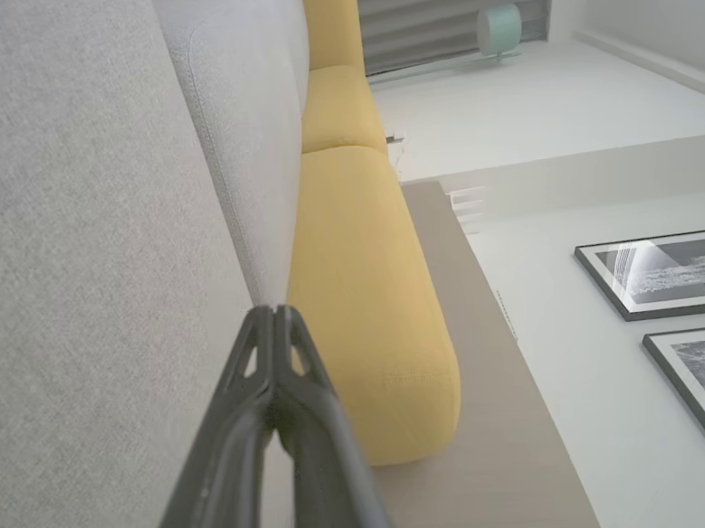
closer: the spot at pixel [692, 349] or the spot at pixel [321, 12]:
spot at pixel [692, 349]
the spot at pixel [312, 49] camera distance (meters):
2.67
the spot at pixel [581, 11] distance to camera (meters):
3.60
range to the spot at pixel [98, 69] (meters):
0.23
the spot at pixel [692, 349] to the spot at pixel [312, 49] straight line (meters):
2.32
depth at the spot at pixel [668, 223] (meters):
2.08
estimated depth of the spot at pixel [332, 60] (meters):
2.70
